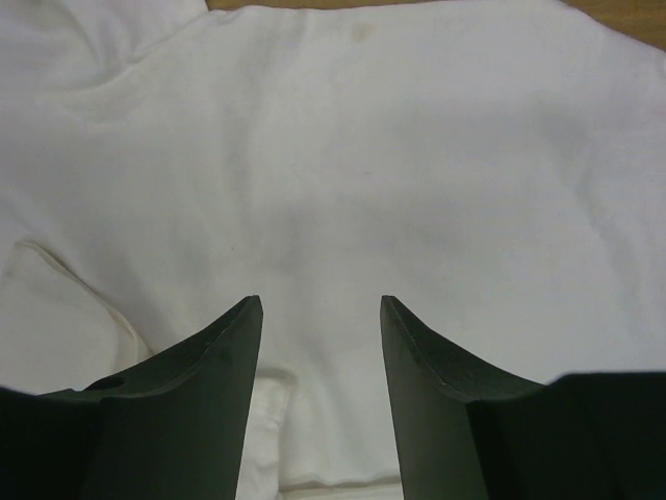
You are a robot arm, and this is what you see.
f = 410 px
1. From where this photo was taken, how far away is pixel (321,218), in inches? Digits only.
8.6
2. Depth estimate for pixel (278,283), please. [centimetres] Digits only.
22.3
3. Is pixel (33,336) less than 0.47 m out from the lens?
yes
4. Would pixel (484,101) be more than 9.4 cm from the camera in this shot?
yes
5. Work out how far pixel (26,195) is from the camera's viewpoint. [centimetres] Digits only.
19.7
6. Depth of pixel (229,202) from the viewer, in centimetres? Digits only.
20.9
